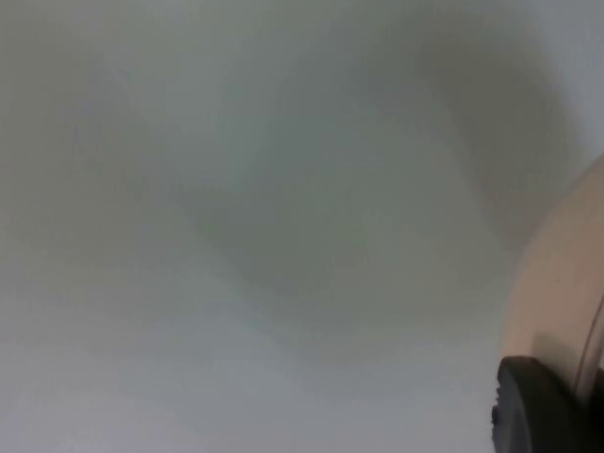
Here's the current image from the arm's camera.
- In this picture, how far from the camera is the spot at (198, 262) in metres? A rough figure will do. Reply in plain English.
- The depth of the spot at (198, 262) is 0.24 m.
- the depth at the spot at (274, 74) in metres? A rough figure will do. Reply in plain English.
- The distance from the camera to the spot at (274, 74) is 0.23 m.
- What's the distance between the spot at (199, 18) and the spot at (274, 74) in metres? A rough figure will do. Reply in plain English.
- Between the spot at (199, 18) and the spot at (274, 74), the distance is 0.03 m.
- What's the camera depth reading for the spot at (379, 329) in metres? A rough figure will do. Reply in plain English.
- The distance from the camera to the spot at (379, 329) is 0.25 m.
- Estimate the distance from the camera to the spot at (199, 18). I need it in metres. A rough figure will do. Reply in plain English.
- Looking through the camera, the spot at (199, 18) is about 0.22 m away.
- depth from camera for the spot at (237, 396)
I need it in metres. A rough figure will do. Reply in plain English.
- Seen from the camera, the spot at (237, 396) lies at a depth of 0.24 m.
